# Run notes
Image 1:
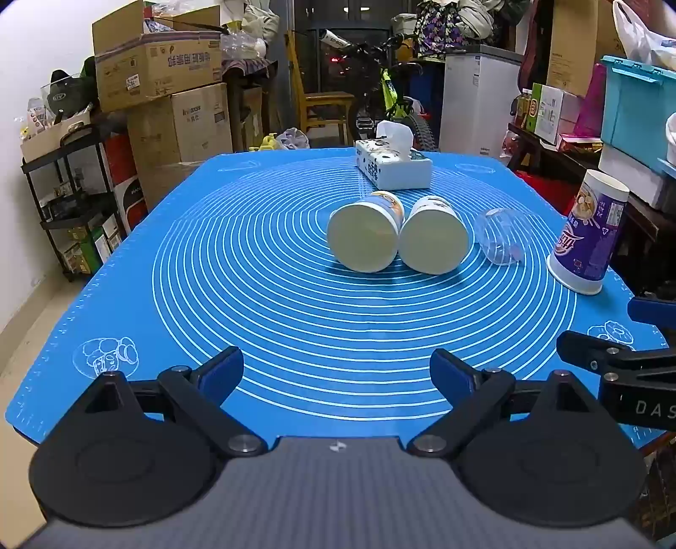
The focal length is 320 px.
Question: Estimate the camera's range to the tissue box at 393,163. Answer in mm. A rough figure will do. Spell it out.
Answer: four hundred thirty-seven millimetres

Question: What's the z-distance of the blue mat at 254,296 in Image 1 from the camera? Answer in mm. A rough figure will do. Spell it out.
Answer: two hundred eighty millimetres

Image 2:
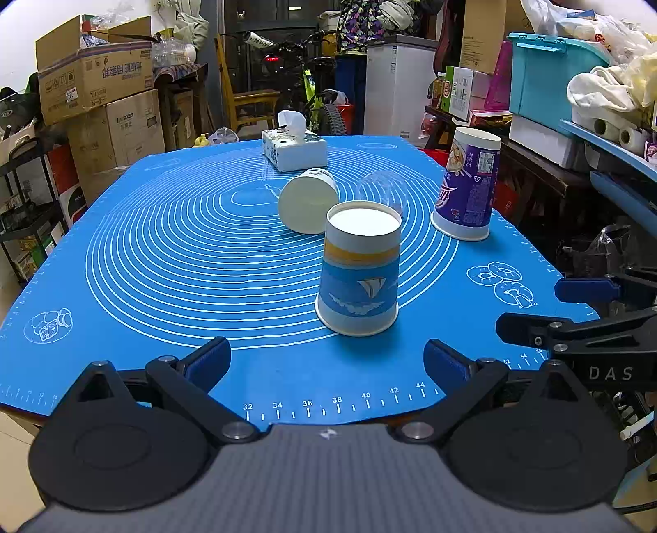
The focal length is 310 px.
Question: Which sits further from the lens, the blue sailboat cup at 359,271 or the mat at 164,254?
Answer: the mat

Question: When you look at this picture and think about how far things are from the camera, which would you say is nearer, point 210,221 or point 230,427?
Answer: point 230,427

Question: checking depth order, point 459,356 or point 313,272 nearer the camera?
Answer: point 459,356

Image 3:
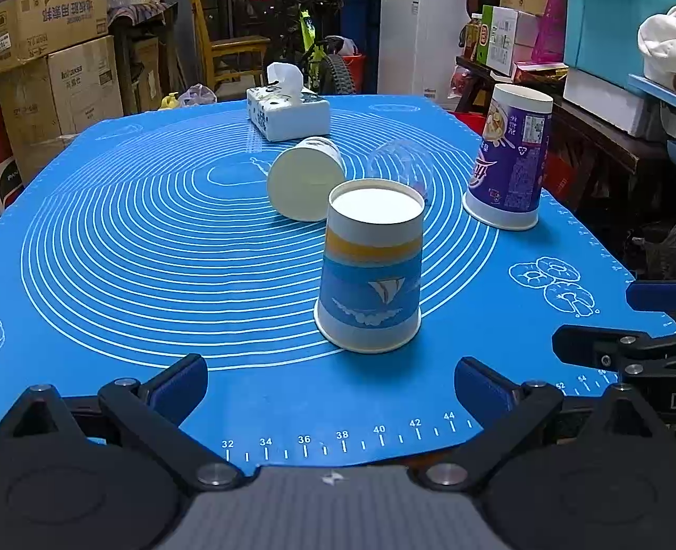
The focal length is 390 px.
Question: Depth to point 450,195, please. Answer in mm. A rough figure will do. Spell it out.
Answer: three hundred eighty-seven millimetres

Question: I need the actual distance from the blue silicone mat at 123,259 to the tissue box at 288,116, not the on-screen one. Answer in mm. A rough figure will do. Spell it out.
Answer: two hundred eighty-eight millimetres

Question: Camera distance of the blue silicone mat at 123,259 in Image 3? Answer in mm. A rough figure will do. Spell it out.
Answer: two hundred ninety-five millimetres

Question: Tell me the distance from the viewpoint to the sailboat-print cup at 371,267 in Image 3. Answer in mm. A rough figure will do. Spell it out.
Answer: one hundred ninety-nine millimetres

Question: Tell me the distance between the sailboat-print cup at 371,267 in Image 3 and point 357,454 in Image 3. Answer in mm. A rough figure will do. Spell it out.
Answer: ninety-four millimetres

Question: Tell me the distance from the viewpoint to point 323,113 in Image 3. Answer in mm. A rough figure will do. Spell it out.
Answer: four hundred ninety-one millimetres

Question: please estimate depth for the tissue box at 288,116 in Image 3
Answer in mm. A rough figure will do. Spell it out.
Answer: four hundred seventy-six millimetres

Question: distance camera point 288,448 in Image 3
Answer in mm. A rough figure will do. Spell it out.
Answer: one hundred eighty millimetres

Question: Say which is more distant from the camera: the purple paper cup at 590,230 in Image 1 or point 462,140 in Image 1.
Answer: point 462,140 in Image 1

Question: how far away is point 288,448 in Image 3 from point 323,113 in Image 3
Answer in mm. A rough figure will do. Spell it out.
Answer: four hundred thirty-two millimetres

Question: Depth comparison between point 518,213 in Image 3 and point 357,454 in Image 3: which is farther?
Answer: point 518,213 in Image 3

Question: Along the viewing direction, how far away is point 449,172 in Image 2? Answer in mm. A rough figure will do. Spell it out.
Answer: three hundred twenty millimetres

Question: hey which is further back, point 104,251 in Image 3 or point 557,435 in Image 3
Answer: point 104,251 in Image 3

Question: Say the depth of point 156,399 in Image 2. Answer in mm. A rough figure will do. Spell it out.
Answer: eighty-four millimetres

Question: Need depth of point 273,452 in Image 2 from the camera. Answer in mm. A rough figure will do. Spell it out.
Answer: fifty-two millimetres

